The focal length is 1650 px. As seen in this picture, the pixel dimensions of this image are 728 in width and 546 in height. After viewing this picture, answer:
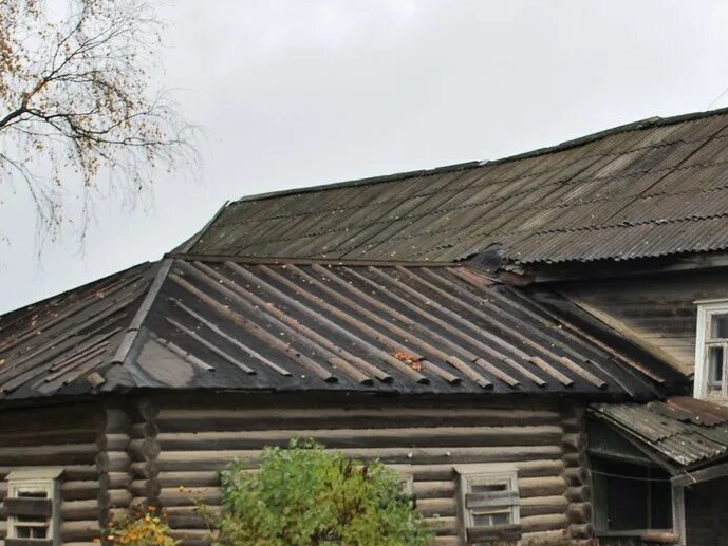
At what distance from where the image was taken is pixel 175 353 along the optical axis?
713 inches

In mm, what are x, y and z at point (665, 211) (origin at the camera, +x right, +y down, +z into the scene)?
(4484, -923, 24388)

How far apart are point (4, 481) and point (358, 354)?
14.1 feet

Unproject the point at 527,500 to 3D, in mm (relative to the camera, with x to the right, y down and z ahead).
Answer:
(2048, 2849, 20501)

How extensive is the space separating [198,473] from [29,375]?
86.3 inches

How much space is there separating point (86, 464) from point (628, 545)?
7.77 meters

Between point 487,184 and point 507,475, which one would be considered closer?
point 507,475

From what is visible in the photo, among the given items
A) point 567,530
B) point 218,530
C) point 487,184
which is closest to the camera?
point 218,530

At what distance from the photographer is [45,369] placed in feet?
60.4

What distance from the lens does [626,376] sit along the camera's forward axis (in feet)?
71.9

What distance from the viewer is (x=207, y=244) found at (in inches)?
1502

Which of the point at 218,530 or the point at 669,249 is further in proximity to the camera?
the point at 669,249

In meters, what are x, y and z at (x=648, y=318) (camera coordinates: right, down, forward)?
(4.09, 0.65, 23.50)

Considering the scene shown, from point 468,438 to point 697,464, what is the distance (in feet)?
9.25

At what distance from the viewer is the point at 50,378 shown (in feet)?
58.8

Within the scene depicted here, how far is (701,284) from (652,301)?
0.95 meters

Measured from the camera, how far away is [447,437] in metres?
19.9

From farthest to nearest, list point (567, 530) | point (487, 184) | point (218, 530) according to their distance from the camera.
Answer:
point (487, 184) > point (567, 530) > point (218, 530)

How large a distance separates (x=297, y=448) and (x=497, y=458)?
3.65 m

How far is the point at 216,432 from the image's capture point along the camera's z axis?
59.4ft

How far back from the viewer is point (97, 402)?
1769cm

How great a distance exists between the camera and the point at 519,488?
20.4m

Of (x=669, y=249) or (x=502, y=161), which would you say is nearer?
(x=669, y=249)
